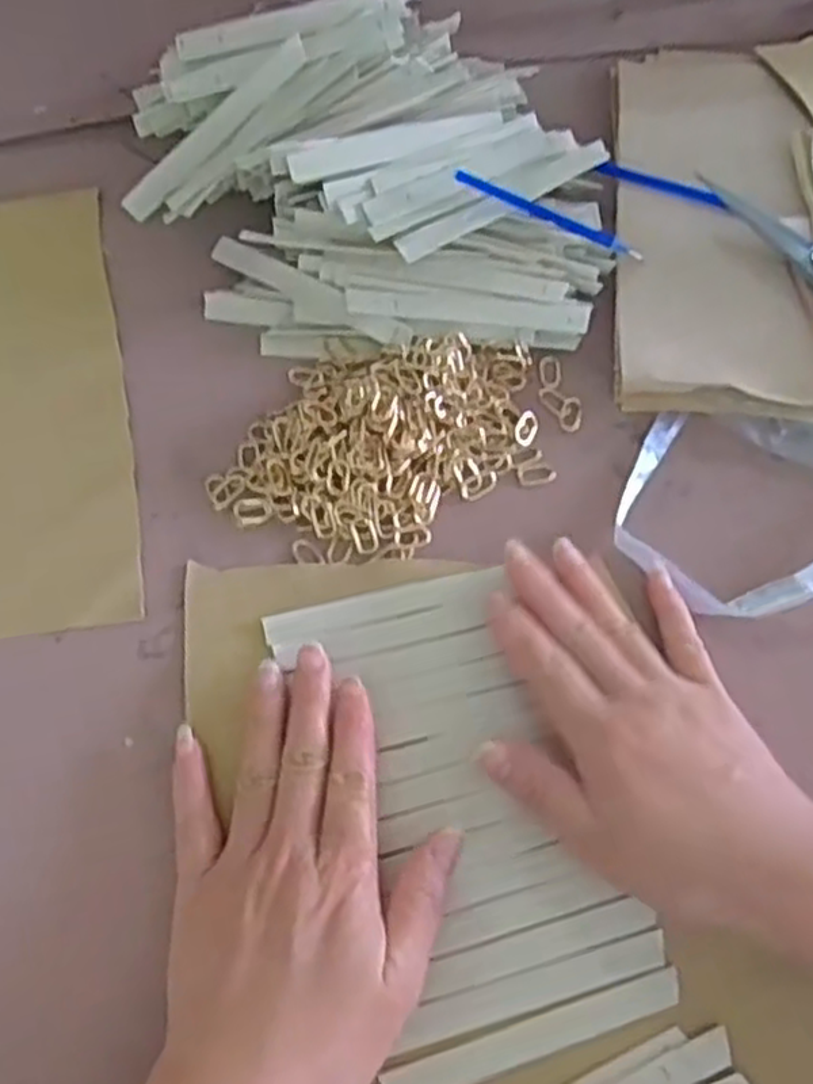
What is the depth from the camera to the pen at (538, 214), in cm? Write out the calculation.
Edges: (455, 172), (639, 257)
Physical span parallel to the image plane ≈ 9.9 cm
Span in pixels = √((639 - 455)² + (257 - 172)²) = 203 px
Focal length ≈ 920 px
Depth = focal length · physical span / span in pixels = 920 · 9.9 / 203 = 44.9 cm
